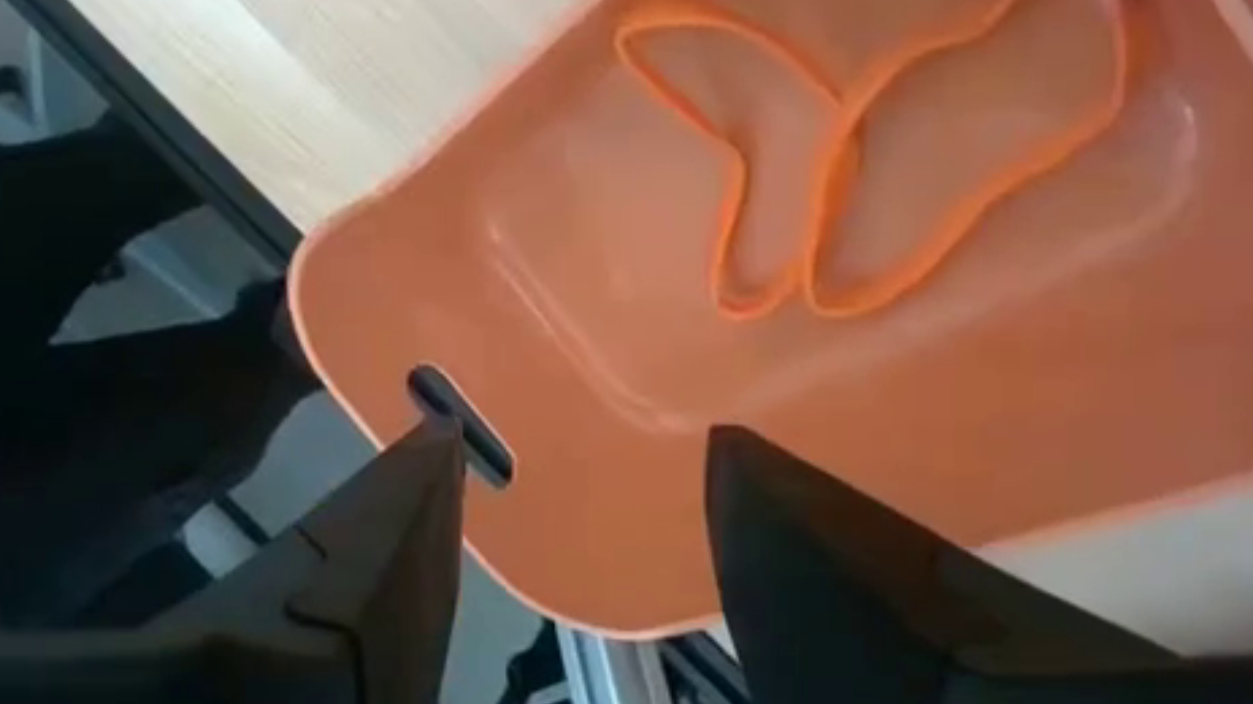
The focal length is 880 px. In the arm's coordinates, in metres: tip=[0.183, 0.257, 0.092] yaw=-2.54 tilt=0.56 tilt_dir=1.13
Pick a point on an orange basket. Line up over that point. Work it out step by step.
Orange basket: at (905, 201)
Where the gripper would land: (778, 159)
Offset right in the picture ~ 0.025 m
Offset up in the picture ~ -0.003 m
Picture right, in the arm's axes = (cos(yaw), sin(yaw)) = (cos(-2.54), sin(-2.54)) = (-0.824, -0.566)
Picture up, in the arm's axes = (-sin(yaw), cos(yaw)) = (0.566, -0.824)
Move = offset right * picture right + offset up * picture up = 0.025 * (-0.824, -0.566) + (-0.003) * (0.566, -0.824) = (-0.022, -0.012) m
New position = tip + move = (0.183, 0.257) + (-0.022, -0.012) = (0.161, 0.245) m
Length of the move = sqrt((-0.022)**2 + (-0.012)**2) = 0.025 m
Lined up before moving (within 0.02 m)? 0.025 >= 0.02, so no
